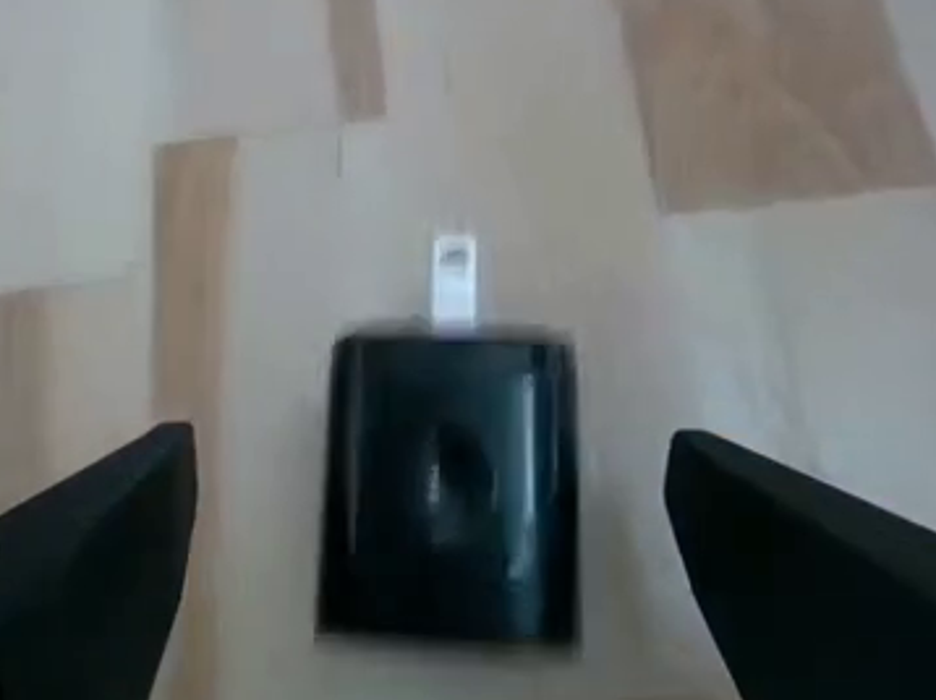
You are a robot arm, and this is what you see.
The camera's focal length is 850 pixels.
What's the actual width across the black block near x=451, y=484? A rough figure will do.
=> 0.03 metres.
